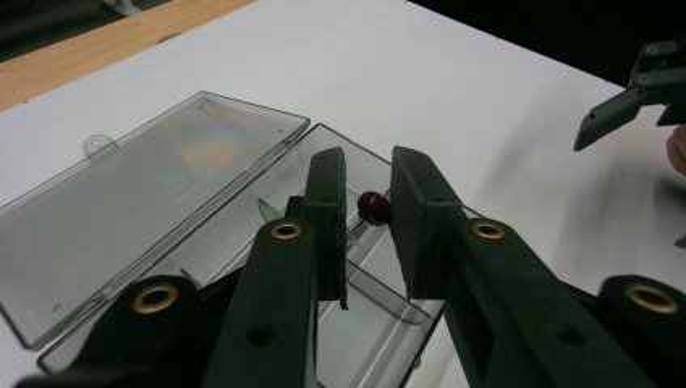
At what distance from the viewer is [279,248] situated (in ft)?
0.233

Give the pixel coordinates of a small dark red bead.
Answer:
(372, 204)

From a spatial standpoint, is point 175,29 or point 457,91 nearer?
point 457,91

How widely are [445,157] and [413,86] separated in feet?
0.311

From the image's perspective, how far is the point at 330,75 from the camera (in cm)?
34.4

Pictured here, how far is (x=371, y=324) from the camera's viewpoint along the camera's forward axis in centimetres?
20.2

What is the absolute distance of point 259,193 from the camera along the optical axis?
21.7 cm

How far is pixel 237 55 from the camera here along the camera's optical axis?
0.347 meters

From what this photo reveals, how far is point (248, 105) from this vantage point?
0.998 ft

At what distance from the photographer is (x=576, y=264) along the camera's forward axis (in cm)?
24.2

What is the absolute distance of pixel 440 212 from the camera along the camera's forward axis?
3.17 inches

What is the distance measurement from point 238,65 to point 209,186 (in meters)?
0.150

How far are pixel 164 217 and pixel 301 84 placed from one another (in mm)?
174

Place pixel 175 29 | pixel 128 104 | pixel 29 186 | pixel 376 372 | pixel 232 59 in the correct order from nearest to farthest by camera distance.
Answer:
pixel 376 372 → pixel 29 186 → pixel 128 104 → pixel 232 59 → pixel 175 29

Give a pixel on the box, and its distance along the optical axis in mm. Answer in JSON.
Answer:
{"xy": [381, 312], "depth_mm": 206}

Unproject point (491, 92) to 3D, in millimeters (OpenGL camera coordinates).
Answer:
(148, 102, -350)

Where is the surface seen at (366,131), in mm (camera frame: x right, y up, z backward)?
(20, 54, -301)

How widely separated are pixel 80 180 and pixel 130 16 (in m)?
0.257

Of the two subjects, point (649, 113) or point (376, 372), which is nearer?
point (376, 372)
